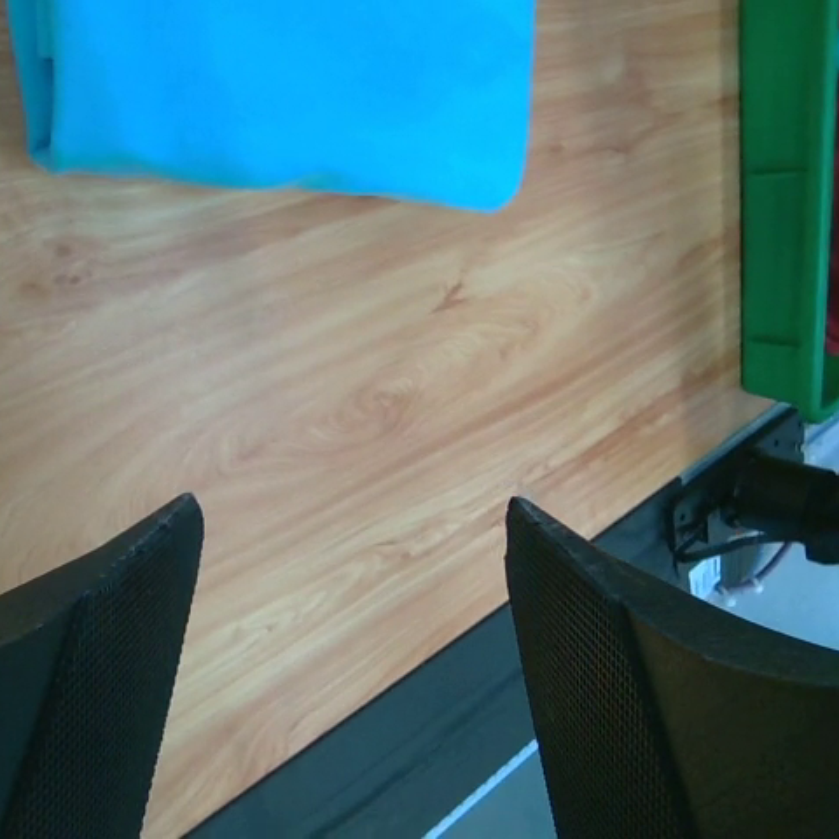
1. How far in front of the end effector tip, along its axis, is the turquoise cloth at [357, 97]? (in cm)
approximately 19.6 centimetres
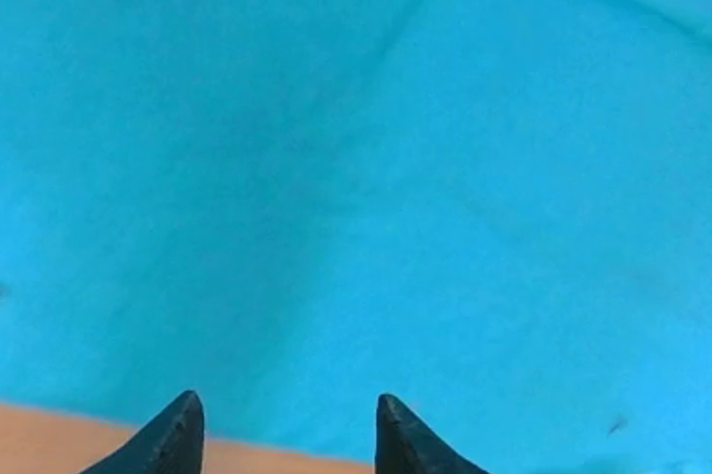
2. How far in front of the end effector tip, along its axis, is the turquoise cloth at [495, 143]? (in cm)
approximately 16.8 centimetres
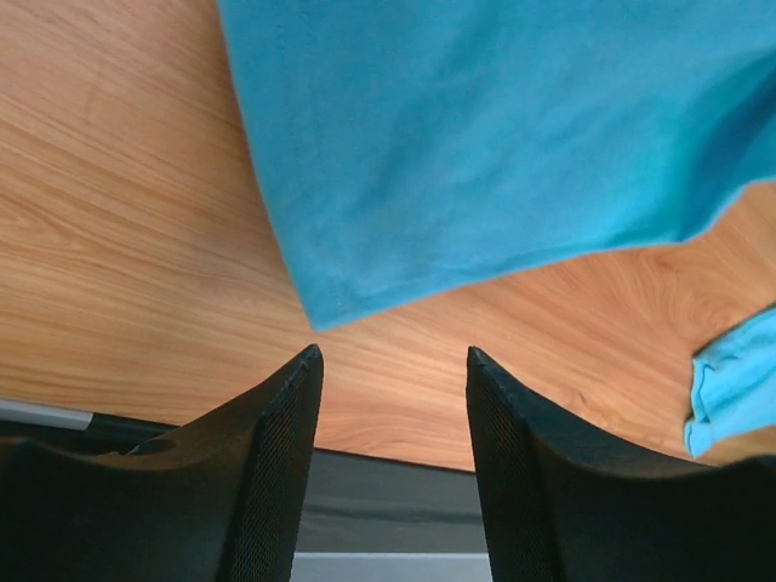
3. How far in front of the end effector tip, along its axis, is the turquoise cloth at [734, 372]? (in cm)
approximately 6.4 centimetres
